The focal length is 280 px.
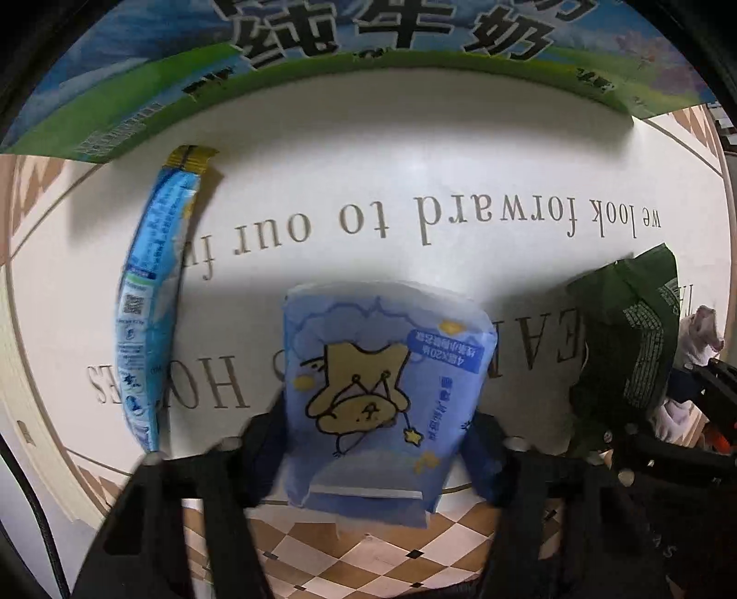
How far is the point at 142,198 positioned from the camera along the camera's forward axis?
0.272 ft

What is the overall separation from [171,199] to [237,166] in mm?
29

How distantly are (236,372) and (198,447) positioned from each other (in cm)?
5.3

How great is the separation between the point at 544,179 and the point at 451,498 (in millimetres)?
147

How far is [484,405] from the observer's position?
4.19 inches

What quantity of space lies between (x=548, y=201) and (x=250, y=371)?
5.25 inches

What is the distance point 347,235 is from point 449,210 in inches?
1.41

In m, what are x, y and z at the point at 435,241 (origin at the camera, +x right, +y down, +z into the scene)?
(0.023, -0.024, 0.091)

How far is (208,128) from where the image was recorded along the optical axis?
7.8cm

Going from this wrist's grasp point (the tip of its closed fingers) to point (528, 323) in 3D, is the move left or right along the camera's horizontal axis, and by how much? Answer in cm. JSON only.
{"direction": "right", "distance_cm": 6.4}

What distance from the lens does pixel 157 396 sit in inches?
3.97

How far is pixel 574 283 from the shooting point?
3.76 inches

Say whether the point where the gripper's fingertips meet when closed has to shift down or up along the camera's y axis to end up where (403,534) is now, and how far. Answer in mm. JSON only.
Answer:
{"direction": "down", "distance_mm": 82}

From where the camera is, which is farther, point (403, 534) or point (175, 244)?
point (403, 534)

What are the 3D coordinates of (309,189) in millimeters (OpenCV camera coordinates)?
(-19, -41, 86)

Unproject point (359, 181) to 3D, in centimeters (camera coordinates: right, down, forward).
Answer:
(-0.2, -4.3, 8.6)

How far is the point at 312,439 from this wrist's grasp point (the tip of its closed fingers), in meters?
0.046

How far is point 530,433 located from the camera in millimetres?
112

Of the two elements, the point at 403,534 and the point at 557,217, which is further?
the point at 403,534

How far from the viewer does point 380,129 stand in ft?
0.267

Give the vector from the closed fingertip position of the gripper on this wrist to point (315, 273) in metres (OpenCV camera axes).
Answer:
(-0.017, -0.048, -0.038)

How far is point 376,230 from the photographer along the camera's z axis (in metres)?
0.090

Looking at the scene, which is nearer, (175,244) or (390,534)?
(175,244)

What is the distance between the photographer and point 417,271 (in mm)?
93

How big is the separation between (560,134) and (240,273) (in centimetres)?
14.0
